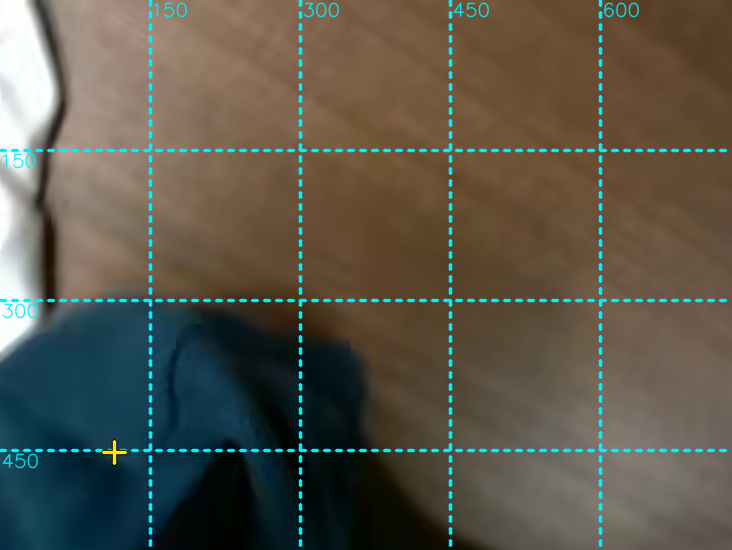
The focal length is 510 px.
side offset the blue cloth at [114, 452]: 53 mm left.
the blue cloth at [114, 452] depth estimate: 146 mm.
